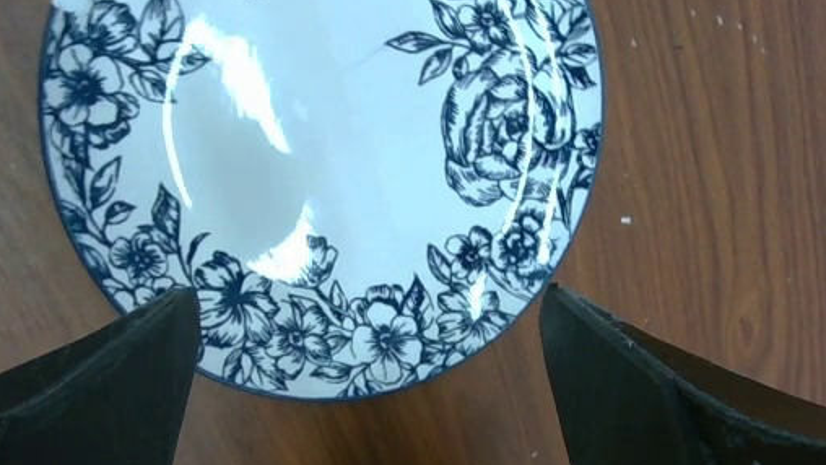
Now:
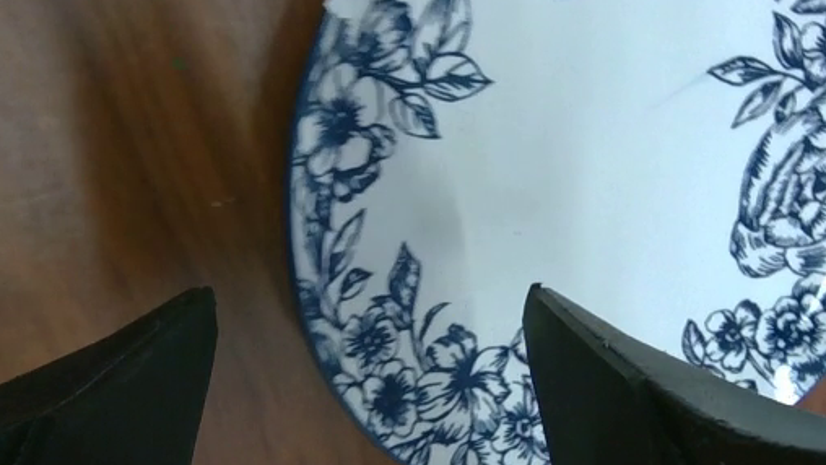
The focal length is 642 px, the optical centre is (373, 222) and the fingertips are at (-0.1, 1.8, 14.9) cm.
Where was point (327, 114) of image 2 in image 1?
[70, 80]
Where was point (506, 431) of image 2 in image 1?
[279, 341]
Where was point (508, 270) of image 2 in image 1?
[257, 207]
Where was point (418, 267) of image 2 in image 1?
[177, 204]
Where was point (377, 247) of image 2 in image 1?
[137, 186]
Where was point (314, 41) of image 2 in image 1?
[48, 27]
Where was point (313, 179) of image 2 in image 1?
[66, 127]
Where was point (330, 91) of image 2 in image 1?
[70, 64]
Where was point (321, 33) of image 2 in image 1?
[52, 21]
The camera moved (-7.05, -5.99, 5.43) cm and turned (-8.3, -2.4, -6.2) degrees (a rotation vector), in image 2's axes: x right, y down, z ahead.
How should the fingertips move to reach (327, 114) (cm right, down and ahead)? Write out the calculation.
Same point in image 1: (70, 80)
Lens distortion: small
With the camera's turn undone = (70, 80) rotated by (8.3, 2.4, 6.2) degrees = (111, -50)
Disparity in x = 111 - 327 = -216 px
Pixels from centre = 111 - 373 = -262 px
Depth = (focal length * move right - pixels from centre * move ahead) / disparity = (642 * (-7.05) - (-262) * 5.43) / (-216) = (-4526.1 - (-1422.66)) / (-216) = -3103.44 / (-216) = 14.4 cm
Right of the camera = (x - centre x) * depth / focal length = (327 - 373) * 14.4 / 642 = -1.0 cm
Down from the camera = (y - centre y) * depth / focal length = (114 - 222) * 14.4 / 642 = -2.4 cm
Offset = (right, down, depth) - fingertips = (-1.0, -2.4, 14.4) - (-0.1, 1.8, 14.9) = (-0.9, -4.2, -0.5) cm
Is that point where the fingertips would close? no
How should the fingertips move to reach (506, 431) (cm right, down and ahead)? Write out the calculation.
Same point in image 1: (279, 341)
Lens distortion: small
With the camera's turn undone = (279, 341) rotated by (8.3, 2.4, 6.2) degrees = (300, 237)
Disparity in x = 300 - 506 = -206 px
Pixels from centre = 300 - 373 = -73 px
Depth = (focal length * move right - pixels from centre * move ahead) / disparity = (642 * (-7.05) - (-73) * 5.43) / (-206) = (-4526.1 - (-396.39)) / (-206) = -4129.71 / (-206) = 20.0 cm
Right of the camera = (x - centre x) * depth / focal length = (506 - 373) * 20.0 / 642 = 4.1 cm
Down from the camera = (y - centre y) * depth / focal length = (431 - 222) * 20.0 / 642 = 6.5 cm
Offset = (right, down, depth) - fingertips = (4.1, 6.5, 20.0) - (-0.1, 1.8, 14.9) = (4.2, 4.7, 5.1) cm
Is that point where the fingertips would close? no
